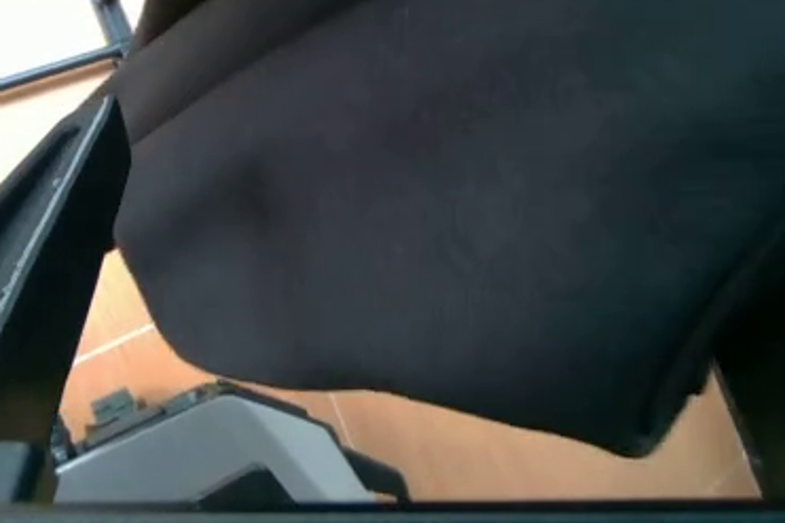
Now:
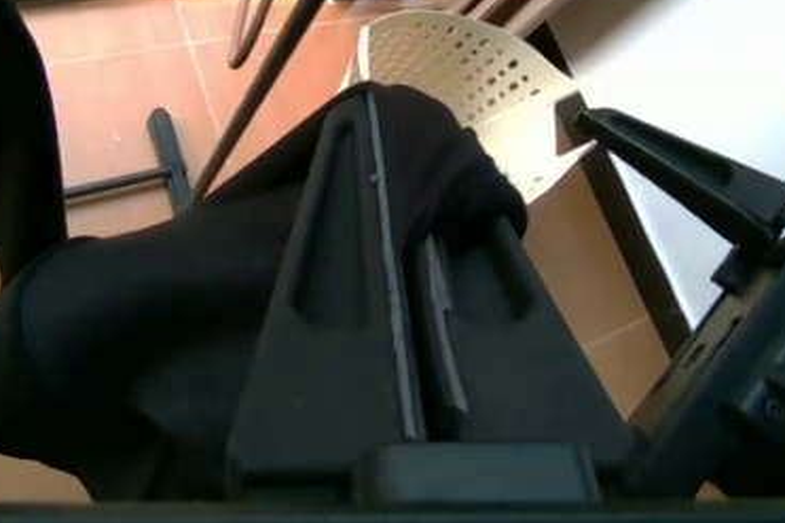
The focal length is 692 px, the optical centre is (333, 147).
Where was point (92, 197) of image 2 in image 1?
out of view
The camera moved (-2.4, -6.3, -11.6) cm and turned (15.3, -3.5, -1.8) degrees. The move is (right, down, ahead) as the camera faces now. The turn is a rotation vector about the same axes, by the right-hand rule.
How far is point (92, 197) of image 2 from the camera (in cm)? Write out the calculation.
Match in image 1: out of view, so can't triangulate
Estimated depth: about 118.5 cm
